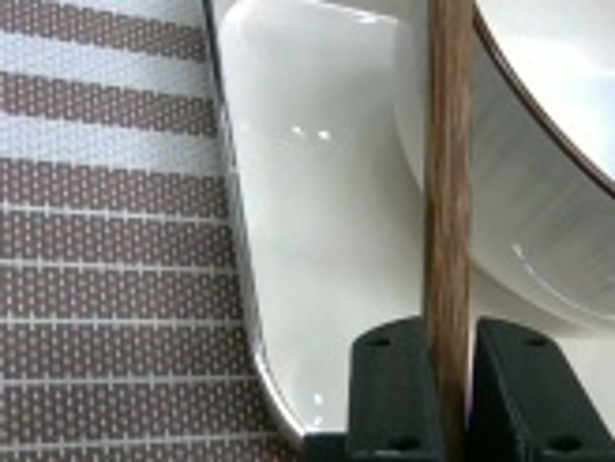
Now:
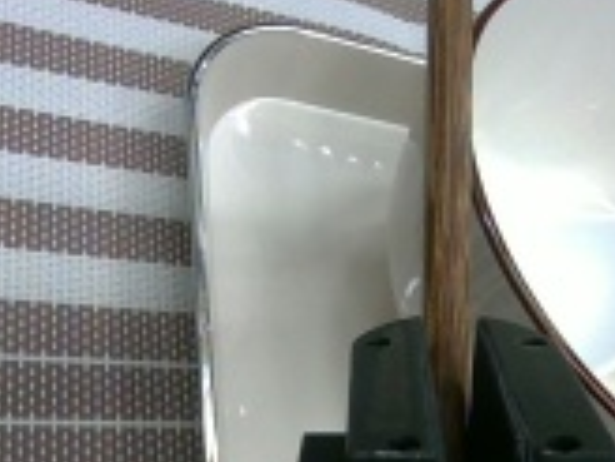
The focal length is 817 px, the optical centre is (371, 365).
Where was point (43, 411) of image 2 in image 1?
[90, 256]
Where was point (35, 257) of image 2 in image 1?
[72, 127]
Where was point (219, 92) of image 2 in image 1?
out of view
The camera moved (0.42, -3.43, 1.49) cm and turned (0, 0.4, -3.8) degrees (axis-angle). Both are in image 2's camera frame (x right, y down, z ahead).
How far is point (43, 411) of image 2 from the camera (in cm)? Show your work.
Match in image 1: (90, 256)
Lens distortion: small
Corrected for the turn = (90, 256) rotated by (0, -0.4, 3.8) degrees = (91, 237)
Parallax in y = 237 - 411 = -174 px
Pixels from centre = 237 - 365 = -128 px
Depth = (focal length * move down - pixels from centre * move ahead) / parallax = (817 * (-3.43) - (-128) * 1.49) / (-174) = (-2802.31 - (-190.72)) / (-174) = -2611.59 / (-174) = 15.0 cm
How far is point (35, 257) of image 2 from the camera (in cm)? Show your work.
Match in image 1: (72, 127)
Lens distortion: small
Corrected for the turn = (72, 127) rotated by (0, -0.4, 3.8) degrees = (82, 107)
Parallax in y = 107 - 257 = -150 px
Pixels from centre = 107 - 365 = -258 px
Depth = (focal length * move down - pixels from centre * move ahead) / parallax = (817 * (-3.43) - (-258) * 1.49) / (-150) = (-2802.31 - (-384.42)) / (-150) = -2417.89 / (-150) = 16.1 cm
